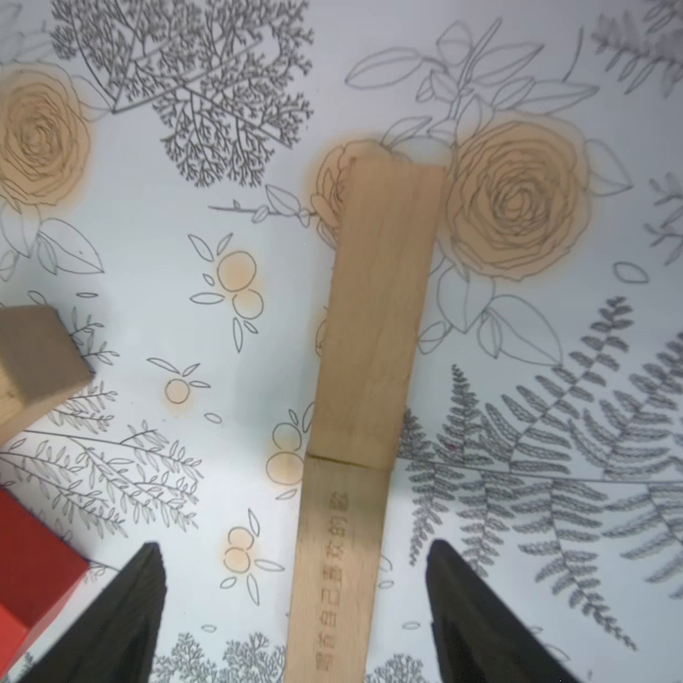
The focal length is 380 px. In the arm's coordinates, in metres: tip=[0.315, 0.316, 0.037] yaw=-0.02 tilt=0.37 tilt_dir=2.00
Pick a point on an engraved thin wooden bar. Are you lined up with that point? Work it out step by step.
Engraved thin wooden bar: at (342, 562)
Going straight down, the gripper lands at: (302, 519)
Offset right in the picture ≈ 0.012 m
Offset up in the picture ≈ -0.012 m
Picture right, in the arm's axes = (cos(yaw), sin(yaw)) = (cos(-0.02), sin(-0.02)) = (1.000, -0.020)
Picture up, in the arm's axes = (-sin(yaw), cos(yaw)) = (0.020, 1.000)
Move = offset right × picture right + offset up × picture up = 0.012 × (1.000, -0.020) + (-0.012) × (0.020, 1.000) = (0.012, -0.012) m
Target = tip + move = (0.315, 0.316) + (0.012, -0.012) = (0.327, 0.304) m
Length of the move = √(0.012² + (-0.012)²) = 0.017 m
Lined up (within 0.02 m)? 0.017 < 0.02, so yes
